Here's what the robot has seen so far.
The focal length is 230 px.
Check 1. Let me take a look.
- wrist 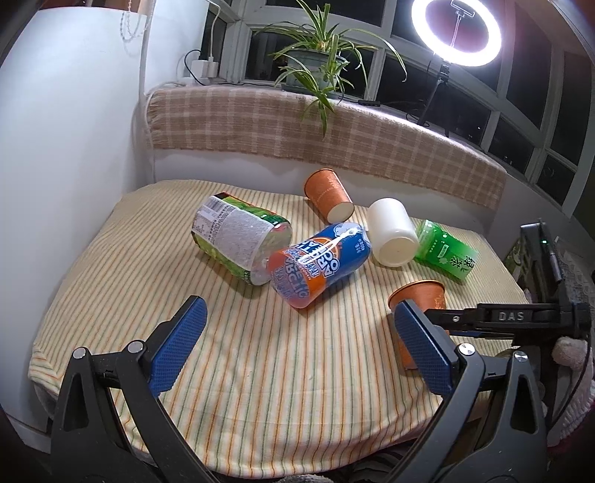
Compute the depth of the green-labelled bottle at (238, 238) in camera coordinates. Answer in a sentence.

Its depth is about 8.7 inches.

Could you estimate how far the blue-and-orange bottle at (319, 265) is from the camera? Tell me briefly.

Somewhere near 8.9 inches.

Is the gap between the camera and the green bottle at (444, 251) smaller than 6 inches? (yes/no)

No

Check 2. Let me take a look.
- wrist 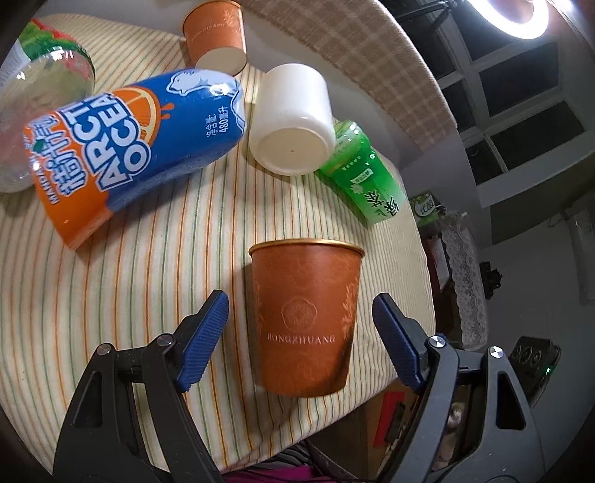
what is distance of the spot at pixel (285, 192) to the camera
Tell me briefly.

Roughly 8.0 inches.

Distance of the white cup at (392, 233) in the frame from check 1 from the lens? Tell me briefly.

Close to 11.5 inches.

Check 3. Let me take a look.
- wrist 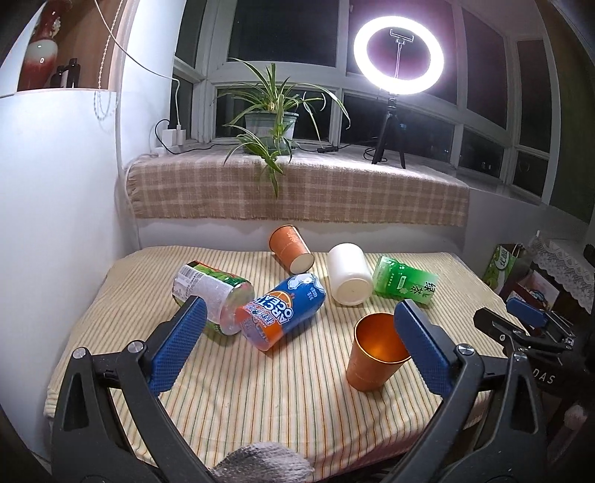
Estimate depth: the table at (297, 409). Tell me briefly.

Depth: 7.8 inches.

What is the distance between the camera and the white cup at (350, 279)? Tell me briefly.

About 13.2 inches.

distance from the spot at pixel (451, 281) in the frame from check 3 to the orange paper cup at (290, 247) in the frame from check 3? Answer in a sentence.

It comes to 14.8 inches.

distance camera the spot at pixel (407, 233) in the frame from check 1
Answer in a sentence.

The spot at pixel (407, 233) in the frame from check 1 sits about 11.4 inches away.

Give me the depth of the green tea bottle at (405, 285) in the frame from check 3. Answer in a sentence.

Its depth is about 14.0 inches.

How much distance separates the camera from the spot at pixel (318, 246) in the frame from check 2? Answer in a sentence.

That's 4.3 inches.

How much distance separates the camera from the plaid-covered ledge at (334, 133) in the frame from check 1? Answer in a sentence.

It's roughly 16.3 inches from the lens.

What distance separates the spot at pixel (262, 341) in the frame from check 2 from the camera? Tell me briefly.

Looks like 4.4 inches.

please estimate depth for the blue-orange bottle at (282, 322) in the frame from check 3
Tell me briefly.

10.4 inches.

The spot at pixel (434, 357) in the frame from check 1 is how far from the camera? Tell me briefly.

Somewhere near 2.6 inches.

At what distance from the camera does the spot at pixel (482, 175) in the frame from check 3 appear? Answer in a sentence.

It's about 51.5 inches away.

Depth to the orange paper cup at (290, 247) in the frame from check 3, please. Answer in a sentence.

That's 16.7 inches.

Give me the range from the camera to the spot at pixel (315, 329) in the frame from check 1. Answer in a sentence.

It's 9.0 inches away.

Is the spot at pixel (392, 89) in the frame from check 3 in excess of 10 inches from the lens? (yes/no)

Yes

